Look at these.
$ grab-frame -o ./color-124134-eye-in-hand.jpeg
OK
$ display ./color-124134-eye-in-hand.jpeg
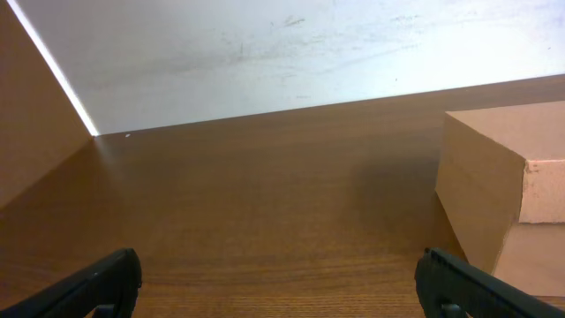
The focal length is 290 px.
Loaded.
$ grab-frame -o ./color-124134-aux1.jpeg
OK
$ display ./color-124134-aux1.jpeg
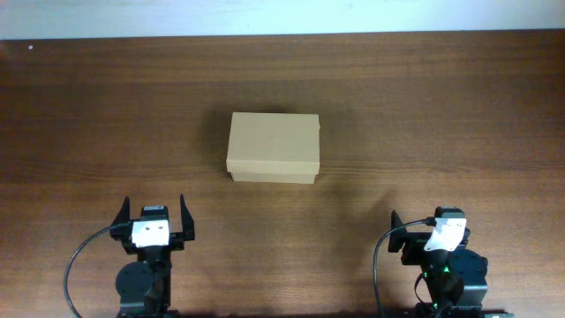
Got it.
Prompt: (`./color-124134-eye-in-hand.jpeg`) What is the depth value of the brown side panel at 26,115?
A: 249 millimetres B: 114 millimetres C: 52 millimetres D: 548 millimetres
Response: D

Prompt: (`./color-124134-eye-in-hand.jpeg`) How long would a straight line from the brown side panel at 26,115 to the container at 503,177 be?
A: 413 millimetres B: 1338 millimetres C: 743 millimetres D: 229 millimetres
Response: C

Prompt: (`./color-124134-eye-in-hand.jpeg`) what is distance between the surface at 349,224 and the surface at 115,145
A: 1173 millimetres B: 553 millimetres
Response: B

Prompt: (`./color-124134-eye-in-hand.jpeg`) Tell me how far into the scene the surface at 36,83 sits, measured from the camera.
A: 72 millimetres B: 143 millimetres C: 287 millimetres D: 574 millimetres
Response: D

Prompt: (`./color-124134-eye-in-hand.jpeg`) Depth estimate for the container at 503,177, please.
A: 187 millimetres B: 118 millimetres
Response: A

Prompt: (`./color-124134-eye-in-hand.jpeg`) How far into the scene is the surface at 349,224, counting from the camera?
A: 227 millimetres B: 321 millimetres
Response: B

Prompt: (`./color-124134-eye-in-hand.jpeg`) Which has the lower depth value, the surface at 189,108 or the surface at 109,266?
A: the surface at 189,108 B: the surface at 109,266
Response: B

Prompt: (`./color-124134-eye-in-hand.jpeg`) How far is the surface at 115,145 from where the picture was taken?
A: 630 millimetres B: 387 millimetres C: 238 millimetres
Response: A

